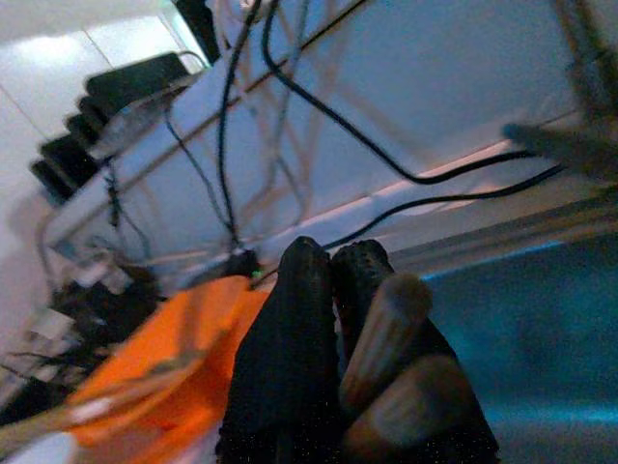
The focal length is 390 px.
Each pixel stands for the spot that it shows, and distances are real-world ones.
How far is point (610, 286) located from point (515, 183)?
10.5cm

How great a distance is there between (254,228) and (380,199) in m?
0.175

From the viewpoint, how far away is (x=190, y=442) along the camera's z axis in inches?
12.12

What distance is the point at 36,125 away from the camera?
840 millimetres

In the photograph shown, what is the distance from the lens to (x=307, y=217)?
46.2 centimetres

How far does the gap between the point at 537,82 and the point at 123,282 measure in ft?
2.135

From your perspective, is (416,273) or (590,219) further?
(416,273)

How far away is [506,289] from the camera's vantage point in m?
0.291

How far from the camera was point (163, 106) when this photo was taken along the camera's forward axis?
44.3cm

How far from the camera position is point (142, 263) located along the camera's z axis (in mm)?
681

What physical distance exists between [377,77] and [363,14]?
0.048 metres

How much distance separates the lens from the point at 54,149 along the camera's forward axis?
0.692 metres

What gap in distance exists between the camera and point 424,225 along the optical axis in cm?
36.9

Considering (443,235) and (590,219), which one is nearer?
(590,219)

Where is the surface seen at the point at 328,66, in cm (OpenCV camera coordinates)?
(1.8, -13.5, 33.0)

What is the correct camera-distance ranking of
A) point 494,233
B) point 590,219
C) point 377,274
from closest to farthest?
point 377,274, point 590,219, point 494,233

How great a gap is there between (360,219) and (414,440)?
0.363 metres

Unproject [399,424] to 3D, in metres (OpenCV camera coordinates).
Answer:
(0.015, 0.032, 0.062)

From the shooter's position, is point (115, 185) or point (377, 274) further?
point (115, 185)

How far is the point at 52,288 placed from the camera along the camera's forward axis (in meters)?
0.770

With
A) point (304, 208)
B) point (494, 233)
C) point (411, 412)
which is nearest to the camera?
point (411, 412)

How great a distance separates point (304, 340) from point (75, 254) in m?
0.883

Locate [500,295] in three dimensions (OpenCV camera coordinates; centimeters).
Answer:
(14.8, 5.4, 29.5)
